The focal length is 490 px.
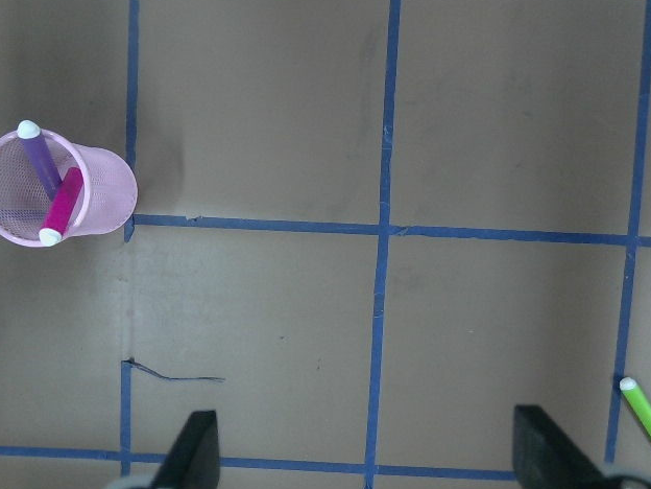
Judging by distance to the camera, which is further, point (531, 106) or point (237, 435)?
point (237, 435)

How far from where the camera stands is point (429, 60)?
0.453m

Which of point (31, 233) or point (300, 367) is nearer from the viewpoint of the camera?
point (31, 233)

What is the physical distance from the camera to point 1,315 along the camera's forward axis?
0.480 metres

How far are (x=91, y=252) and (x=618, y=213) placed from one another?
509mm

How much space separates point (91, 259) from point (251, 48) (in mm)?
255

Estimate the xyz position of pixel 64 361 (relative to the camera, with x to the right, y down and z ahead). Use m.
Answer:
(-0.260, 0.116, 0.482)

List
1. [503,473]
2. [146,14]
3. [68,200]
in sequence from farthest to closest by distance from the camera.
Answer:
[503,473] → [146,14] → [68,200]

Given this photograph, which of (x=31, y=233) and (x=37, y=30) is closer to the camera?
(x=31, y=233)

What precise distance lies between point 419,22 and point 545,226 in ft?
0.739

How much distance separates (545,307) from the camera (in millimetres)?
470

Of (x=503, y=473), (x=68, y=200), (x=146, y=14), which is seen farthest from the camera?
(x=503, y=473)

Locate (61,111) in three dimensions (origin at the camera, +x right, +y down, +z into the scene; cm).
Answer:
(-25.2, -12.7, 46.3)

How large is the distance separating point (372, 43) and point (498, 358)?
0.325m

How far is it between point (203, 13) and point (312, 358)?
1.131ft

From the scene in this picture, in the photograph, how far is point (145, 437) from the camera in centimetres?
48.8

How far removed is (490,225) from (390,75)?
0.559 feet

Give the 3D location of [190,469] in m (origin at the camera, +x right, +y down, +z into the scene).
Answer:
(-0.032, 0.054, 0.116)

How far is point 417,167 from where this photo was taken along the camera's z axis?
46.1 cm

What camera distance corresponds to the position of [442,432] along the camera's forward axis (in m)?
0.482

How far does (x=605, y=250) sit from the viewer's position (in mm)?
465

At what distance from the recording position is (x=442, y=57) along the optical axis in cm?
45.3

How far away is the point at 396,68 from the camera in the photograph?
454 millimetres
